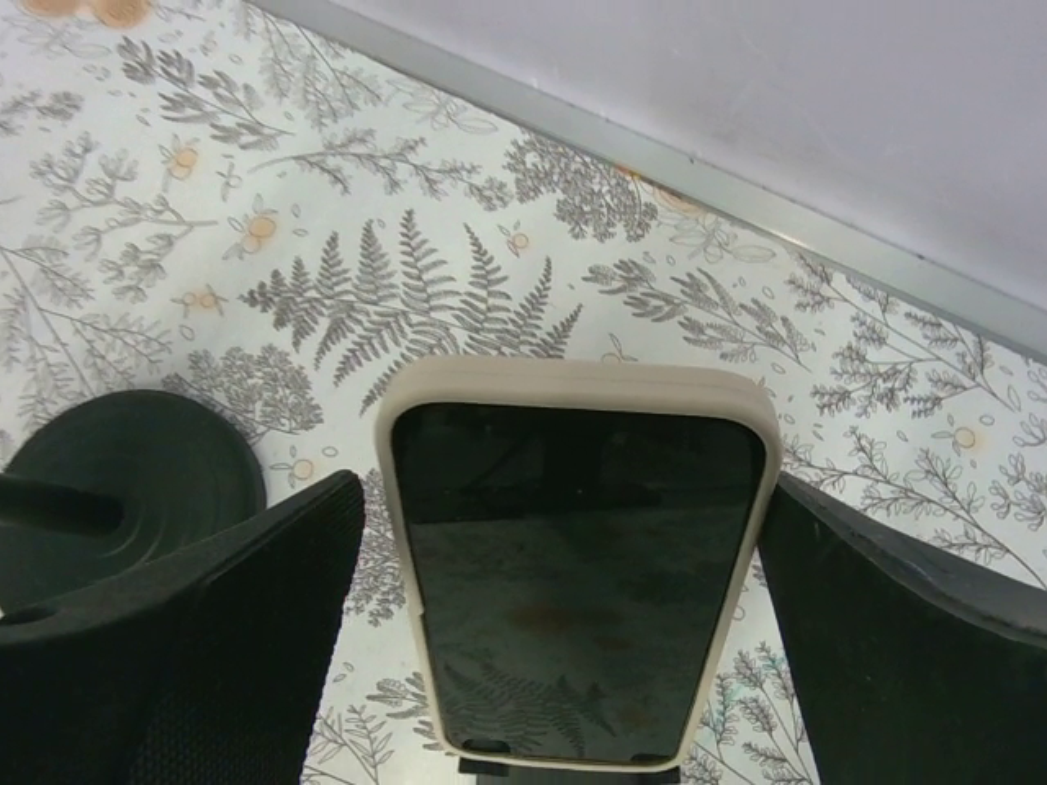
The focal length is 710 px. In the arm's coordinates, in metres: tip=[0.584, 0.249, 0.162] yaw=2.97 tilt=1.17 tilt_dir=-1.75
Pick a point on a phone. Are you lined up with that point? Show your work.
Phone: at (584, 573)
Going straight down, the gripper lands at: (559, 487)
Gap right in the image ≈ 0.005 m
Gap up in the image ≈ -0.017 m
Image right, in the arm's axes = (cos(yaw), sin(yaw)) = (cos(2.97), sin(2.97)) = (-0.985, 0.171)
Image up, in the arm's axes = (-sin(yaw), cos(yaw)) = (-0.171, -0.985)
Move = gap right × image right + gap up × image up = 0.005 × (-0.985, 0.171) + (-0.017) × (-0.171, -0.985) = (-0.002, 0.018) m
New position = tip + move = (0.584, 0.249) + (-0.002, 0.018) = (0.582, 0.267) m
Length of the move = √((-0.002)² + 0.018²) = 0.018 m
Lined up (within 0.02 m)? 0.018 < 0.02, so yes
